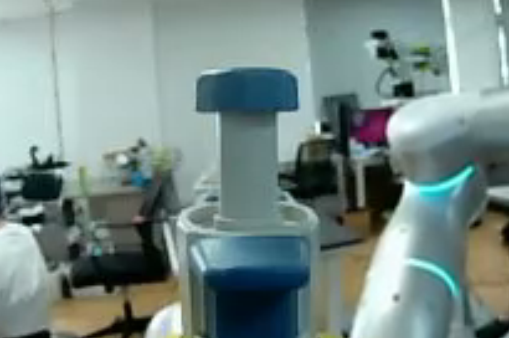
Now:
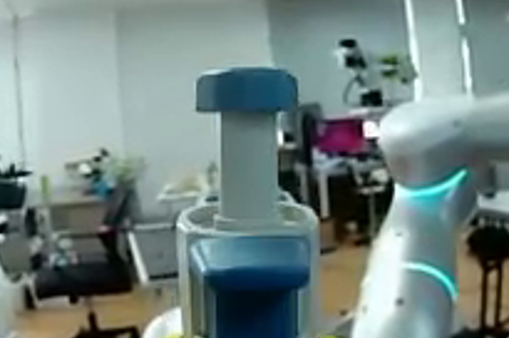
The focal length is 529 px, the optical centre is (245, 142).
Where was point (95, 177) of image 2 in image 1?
[132, 168]
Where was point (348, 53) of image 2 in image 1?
[380, 45]
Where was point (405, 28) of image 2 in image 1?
[442, 17]
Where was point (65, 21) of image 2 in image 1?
[102, 13]
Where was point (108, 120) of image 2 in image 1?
[145, 111]
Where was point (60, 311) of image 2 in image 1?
[97, 300]
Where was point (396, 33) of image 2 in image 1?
[433, 22]
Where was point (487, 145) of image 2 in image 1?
[493, 144]
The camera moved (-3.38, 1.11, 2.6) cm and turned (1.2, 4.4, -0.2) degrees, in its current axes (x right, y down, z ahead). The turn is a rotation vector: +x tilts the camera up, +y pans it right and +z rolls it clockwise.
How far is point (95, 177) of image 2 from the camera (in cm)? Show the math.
Same point in image 1: (132, 168)
Lens distortion: small
With the camera's turn undone = (132, 168) rotated by (-1.2, -4.4, 0.2) degrees = (88, 179)
Shift in x = 88 − 95 = -7 px, too small to triangulate
Depth ≈ 408.8 cm
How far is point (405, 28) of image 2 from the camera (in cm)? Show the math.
Same point in image 1: (442, 17)
Lens distortion: too large to triangulate
Depth ≈ 567.8 cm
